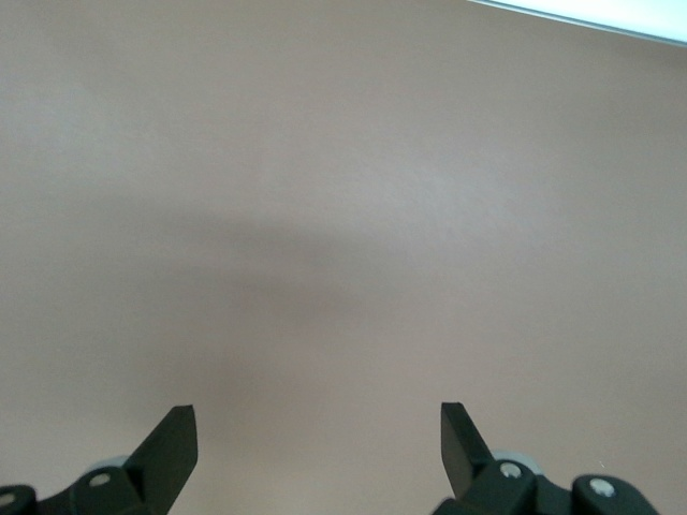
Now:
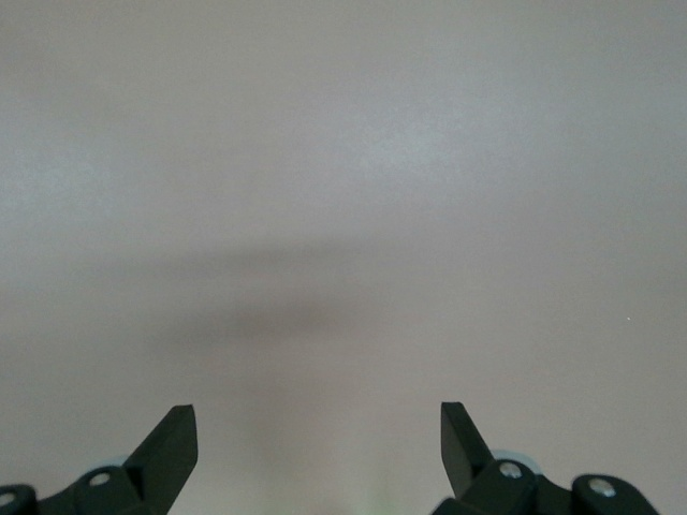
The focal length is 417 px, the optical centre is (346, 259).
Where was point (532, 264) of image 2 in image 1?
[524, 386]
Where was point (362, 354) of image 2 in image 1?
[335, 425]
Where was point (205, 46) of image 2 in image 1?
[272, 93]
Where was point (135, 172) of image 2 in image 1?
[169, 190]
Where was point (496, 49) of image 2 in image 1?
[545, 177]
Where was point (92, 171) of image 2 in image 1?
[127, 176]
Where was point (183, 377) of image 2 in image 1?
[153, 397]
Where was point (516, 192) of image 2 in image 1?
[527, 314]
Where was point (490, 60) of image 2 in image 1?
[536, 185]
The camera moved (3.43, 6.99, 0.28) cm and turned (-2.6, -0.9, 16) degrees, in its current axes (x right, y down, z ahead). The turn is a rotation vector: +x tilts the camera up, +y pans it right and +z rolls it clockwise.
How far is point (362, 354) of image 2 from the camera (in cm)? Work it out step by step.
Same point in image 1: (335, 425)
Lens distortion: small
Corrected for the turn = (335, 425) rotated by (2.6, 0.9, -16) degrees = (384, 400)
Disparity in y = 400 - 354 = 46 px
Pixels from centre = 400 - 259 = 141 px
Depth = (focal length * move down - pixels from centre * move ahead) / disparity = (417 * 6.99 - 141 * 0.28) / 46 = (2914.83 - 39.48) / 46 = 2875.35 / 46 = 62.5 cm
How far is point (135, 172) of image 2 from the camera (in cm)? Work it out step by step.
Same point in image 1: (169, 190)
Lens distortion: small
Corrected for the turn = (169, 190) rotated by (2.6, 0.9, -16) degrees = (161, 222)
Disparity in y = 222 - 172 = 50 px
Pixels from centre = 222 - 259 = -37 px
Depth = (focal length * move down - pixels from centre * move ahead) / disparity = (417 * 6.99 - (-37) * 0.28) / 50 = (2914.83 - (-10.36)) / 50 = 2925.19 / 50 = 58.5 cm
